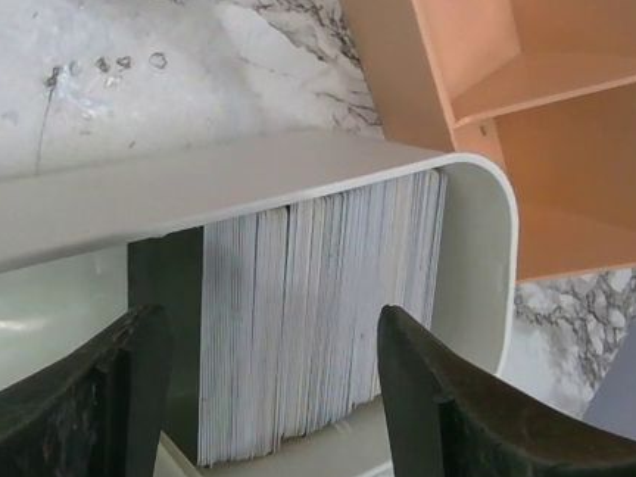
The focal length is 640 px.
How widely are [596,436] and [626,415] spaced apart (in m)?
0.435

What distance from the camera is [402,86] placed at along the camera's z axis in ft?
0.810

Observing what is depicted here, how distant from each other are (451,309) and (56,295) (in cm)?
14.1

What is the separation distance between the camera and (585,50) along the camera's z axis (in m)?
0.247

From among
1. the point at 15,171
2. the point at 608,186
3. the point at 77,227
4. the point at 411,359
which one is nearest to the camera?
the point at 411,359

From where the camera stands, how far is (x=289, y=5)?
0.236 m

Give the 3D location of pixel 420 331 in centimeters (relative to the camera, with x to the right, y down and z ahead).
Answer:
(1.9, 1.8, 12.1)

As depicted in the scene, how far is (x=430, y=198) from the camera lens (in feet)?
0.727

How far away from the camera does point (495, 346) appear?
236mm

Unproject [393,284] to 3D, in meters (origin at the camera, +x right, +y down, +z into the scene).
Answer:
(0.026, 0.016, 0.223)

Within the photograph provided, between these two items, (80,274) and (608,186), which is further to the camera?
(608,186)

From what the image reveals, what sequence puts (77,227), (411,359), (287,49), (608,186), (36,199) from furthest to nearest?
1. (608,186)
2. (287,49)
3. (36,199)
4. (77,227)
5. (411,359)

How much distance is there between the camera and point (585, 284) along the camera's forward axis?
1.312 ft

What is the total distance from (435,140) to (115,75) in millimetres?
120

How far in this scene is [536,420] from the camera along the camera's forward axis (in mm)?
81

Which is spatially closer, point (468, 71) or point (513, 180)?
point (468, 71)

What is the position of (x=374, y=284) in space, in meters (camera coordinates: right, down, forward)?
(0.019, 0.016, 0.218)

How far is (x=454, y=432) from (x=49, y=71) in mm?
171

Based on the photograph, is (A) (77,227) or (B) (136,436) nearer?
(B) (136,436)

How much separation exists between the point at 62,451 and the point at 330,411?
151mm

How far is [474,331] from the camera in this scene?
0.243 metres

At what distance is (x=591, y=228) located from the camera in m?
0.291

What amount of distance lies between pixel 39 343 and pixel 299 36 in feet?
0.476
